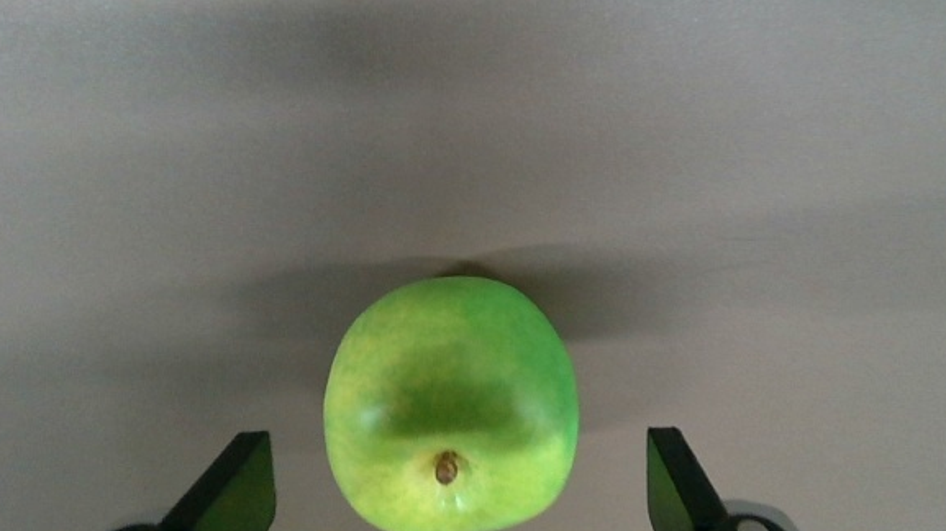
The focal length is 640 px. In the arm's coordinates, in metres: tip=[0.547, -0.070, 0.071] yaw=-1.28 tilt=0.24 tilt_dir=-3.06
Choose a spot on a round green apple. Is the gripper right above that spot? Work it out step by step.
Round green apple: at (453, 400)
Spot straight below the gripper: (464, 414)
Error right in the image ≈ -0.003 m
Error up in the image ≈ 0.004 m
Image right, in the arm's axes = (cos(yaw), sin(yaw)) = (cos(-1.28), sin(-1.28)) = (0.287, -0.958)
Image up, in the arm's axes = (-sin(yaw), cos(yaw)) = (0.958, 0.287)
Move = error right × image right + error up × image up = -0.003 × (0.287, -0.958) + 0.004 × (0.958, 0.287) = (0.003, 0.004) m
Target = tip + move = (0.547, -0.070) + (0.003, 0.004) = (0.550, -0.066) m
Distance to move = √(0.003² + 0.004²) = 0.005 m
Lined up (within 0.02 m)? 0.005 < 0.02, so yes
